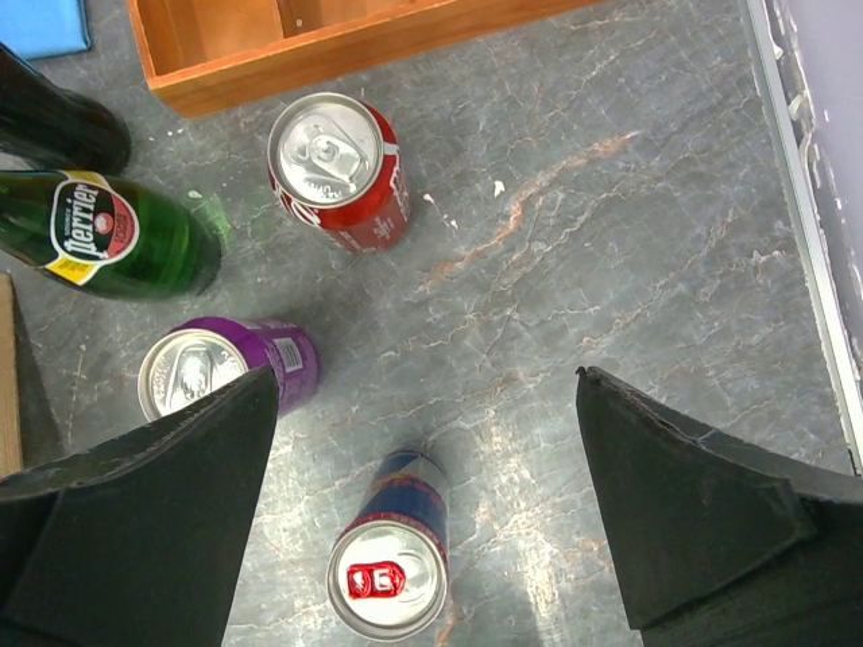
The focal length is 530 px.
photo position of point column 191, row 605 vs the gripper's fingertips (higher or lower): lower
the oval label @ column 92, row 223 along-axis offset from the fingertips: 4.1 inches
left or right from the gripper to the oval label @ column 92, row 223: left
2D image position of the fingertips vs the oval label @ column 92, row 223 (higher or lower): lower
